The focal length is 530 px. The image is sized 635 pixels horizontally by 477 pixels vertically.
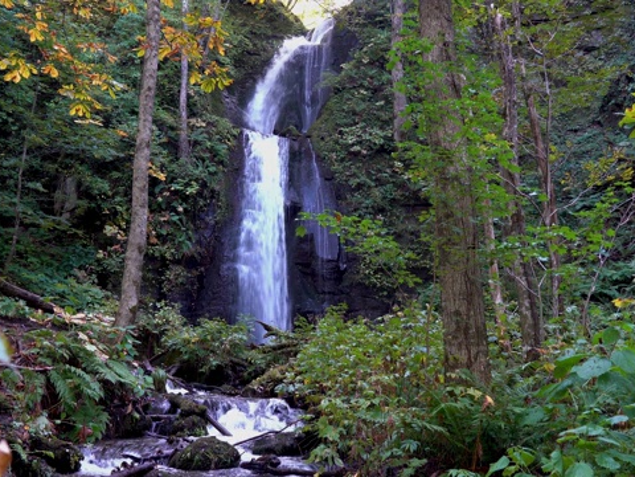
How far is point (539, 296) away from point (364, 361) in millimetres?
1965

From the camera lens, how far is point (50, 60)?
861cm

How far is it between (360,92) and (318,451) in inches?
700

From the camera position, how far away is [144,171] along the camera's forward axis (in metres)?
8.00

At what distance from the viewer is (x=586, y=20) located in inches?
313

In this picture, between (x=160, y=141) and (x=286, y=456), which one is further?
(x=160, y=141)

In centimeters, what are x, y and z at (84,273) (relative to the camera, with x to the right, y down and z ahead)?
(-587, 88, 1369)

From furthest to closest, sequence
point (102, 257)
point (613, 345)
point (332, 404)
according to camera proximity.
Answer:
point (102, 257) > point (332, 404) > point (613, 345)

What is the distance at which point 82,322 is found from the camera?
6.50 m

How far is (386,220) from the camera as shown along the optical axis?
1806 centimetres

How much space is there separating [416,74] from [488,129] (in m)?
0.92

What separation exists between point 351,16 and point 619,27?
10403 millimetres

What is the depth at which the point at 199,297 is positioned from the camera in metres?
16.5

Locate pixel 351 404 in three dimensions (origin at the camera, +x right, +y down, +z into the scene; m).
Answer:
(0.31, 1.52, 4.87)

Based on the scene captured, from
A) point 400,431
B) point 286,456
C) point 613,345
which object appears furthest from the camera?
point 286,456

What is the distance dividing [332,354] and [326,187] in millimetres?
12261

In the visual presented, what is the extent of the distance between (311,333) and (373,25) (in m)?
15.8

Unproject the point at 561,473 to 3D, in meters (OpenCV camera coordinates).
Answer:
(0.85, 0.82, 1.82)

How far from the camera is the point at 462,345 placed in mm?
4313

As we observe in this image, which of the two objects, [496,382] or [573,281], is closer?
[496,382]

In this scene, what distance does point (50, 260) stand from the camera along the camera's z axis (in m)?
12.9

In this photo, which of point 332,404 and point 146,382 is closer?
point 332,404

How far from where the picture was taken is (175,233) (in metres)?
16.2
